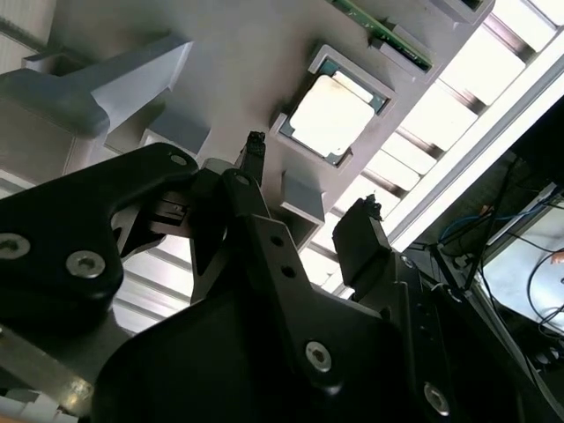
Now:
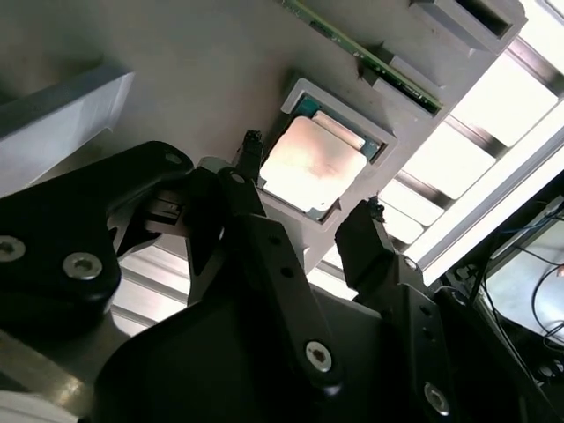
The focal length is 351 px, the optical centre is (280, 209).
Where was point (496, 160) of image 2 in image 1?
[478, 117]
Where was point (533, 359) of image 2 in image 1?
[530, 346]
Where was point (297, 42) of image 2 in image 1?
[321, 17]
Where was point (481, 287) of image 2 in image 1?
[478, 273]
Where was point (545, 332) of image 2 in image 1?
[540, 319]
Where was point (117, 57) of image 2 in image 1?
[182, 29]
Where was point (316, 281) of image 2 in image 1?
[330, 225]
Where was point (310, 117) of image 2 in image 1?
[331, 76]
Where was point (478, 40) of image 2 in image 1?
[459, 14]
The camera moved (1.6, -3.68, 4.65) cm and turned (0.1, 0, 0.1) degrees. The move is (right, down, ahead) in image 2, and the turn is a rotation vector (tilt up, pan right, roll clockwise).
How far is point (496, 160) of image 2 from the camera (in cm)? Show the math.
Match in image 1: (478, 117)
Lens distortion: small
With the camera's turn undone = (478, 117) rotated by (-0.1, 0, -0.1) degrees = (478, 117)
Parallax in y = 117 - 160 = -43 px
Pixels from centre = 117 - 209 = -92 px
Depth = (focal length · move down - pixels from centre · move ahead) / parallax = (351 · (-3.68) - (-92) · 4.65) / (-43) = (-1291.68 - (-427.8)) / (-43) = -863.88 / (-43) = 20.1 cm
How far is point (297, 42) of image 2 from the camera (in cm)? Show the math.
Match in image 1: (321, 17)
Lens distortion: small
With the camera's turn undone = (321, 17) rotated by (-0.1, 0, -0.1) degrees = (321, 18)
Parallax in x = 321 - 297 = 24 px
Pixels from centre = 321 - 280 = 41 px
Depth = (focal length · move right - pixels from centre · move ahead) / parallax = (351 · 1.6 - 41 · 4.65) / 24 = (561.6 - 190.65) / 24 = 370.95 / 24 = 15.5 cm
